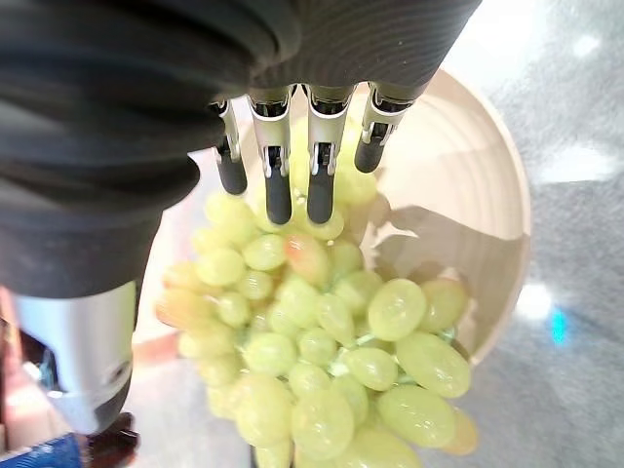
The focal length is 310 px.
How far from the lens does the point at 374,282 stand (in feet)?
0.470

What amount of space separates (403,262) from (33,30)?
7.43 inches

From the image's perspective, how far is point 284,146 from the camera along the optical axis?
0.125 meters

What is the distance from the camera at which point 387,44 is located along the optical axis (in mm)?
66

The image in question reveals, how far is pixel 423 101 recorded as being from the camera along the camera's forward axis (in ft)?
0.602

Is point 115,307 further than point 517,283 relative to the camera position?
No

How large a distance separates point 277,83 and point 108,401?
0.306 ft

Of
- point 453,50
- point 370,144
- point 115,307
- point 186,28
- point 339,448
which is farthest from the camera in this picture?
point 453,50

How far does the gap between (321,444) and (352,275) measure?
0.234 ft

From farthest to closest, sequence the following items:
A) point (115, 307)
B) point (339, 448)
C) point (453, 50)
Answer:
point (453, 50), point (339, 448), point (115, 307)

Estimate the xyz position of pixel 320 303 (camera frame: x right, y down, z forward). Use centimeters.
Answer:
(1.1, 2.5, 14.0)

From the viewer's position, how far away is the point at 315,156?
130 millimetres

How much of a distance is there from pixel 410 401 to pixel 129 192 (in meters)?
0.118

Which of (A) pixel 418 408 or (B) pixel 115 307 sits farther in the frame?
(A) pixel 418 408

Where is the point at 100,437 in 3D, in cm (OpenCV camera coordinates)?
(-24.4, 23.6, 38.6)

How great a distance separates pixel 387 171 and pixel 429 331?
0.367 feet

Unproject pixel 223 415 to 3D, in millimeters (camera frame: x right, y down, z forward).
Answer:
(-34, 80, 147)

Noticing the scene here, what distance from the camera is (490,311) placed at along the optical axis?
0.509 feet

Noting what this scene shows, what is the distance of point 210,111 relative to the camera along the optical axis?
0.059 meters

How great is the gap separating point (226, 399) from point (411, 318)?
9.3 centimetres

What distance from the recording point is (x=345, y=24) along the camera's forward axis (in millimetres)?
60

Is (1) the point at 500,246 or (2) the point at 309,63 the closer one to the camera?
(2) the point at 309,63

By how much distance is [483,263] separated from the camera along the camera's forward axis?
162 millimetres
